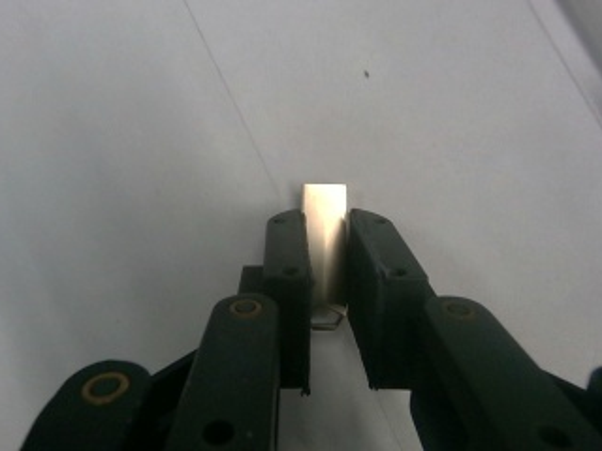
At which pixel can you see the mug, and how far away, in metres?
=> I can't spot any mug.
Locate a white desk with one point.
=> (x=78, y=141)
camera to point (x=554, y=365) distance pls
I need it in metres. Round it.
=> 0.11 m.
